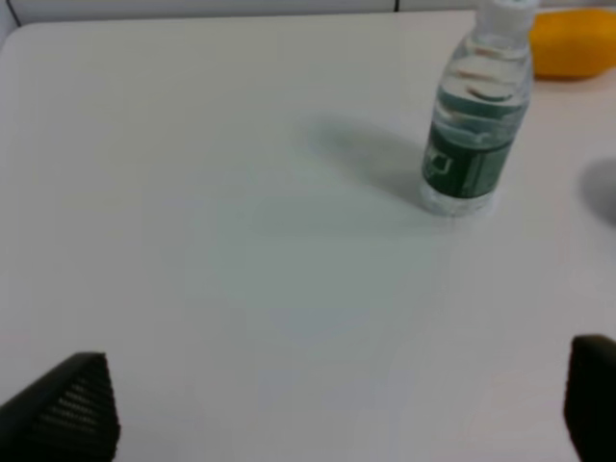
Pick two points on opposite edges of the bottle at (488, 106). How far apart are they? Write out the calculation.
Real size ≈ 5.6 cm
Edge pixels: (435, 96), (524, 114)
Apparent size = √((524 - 435)² + (114 - 96)²) = 91 px
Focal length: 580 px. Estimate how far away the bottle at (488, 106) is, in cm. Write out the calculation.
Depth = focal length · real size / apparent size = 580 · 5.6 / 91 = 35.7 cm
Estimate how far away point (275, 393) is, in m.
0.35
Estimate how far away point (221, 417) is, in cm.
34.1
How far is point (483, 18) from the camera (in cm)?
32.5
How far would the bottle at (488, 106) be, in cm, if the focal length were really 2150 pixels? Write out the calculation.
Depth = focal length · real size / apparent size = 2150 · 5.6 / 91 = 132.3 cm
